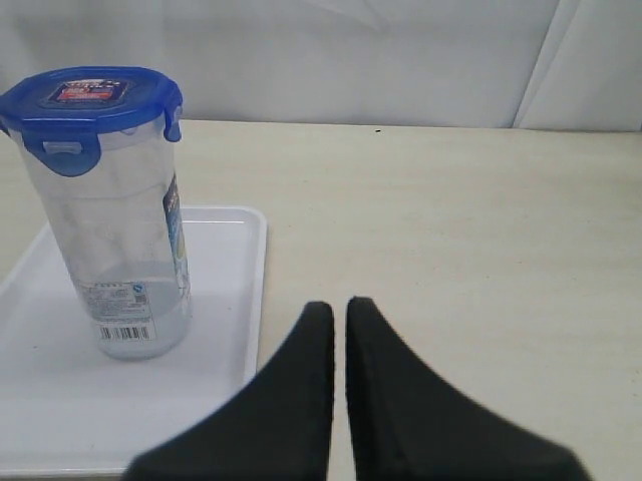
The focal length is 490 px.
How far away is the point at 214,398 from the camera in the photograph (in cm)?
31.4

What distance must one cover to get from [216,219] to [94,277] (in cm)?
19.1

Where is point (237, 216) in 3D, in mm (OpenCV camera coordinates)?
(-79, -3, 473)

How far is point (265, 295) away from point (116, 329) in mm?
115

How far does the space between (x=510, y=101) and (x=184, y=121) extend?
1.426ft

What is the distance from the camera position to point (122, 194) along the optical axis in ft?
0.852

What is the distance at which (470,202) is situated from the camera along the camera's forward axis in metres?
0.522

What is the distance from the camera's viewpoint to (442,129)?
2.223 feet

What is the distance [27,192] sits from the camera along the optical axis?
1.633 ft

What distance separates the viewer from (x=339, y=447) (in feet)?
0.967

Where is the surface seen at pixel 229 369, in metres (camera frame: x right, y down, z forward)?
(-0.061, 0.100, 0.332)

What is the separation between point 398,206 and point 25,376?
1.141 ft

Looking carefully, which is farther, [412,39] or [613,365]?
[412,39]

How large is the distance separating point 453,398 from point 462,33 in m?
0.617

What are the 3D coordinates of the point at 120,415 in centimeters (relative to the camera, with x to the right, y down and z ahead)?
(-12.0, 11.8, 30.1)

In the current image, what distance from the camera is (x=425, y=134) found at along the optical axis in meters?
0.662

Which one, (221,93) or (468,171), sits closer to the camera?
(468,171)

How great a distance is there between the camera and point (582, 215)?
50.9cm

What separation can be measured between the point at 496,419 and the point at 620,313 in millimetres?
395

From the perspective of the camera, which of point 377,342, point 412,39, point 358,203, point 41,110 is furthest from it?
point 412,39

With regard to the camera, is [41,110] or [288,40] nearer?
[41,110]

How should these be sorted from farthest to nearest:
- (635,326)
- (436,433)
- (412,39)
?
(412,39), (635,326), (436,433)

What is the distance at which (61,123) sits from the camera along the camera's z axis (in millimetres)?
227
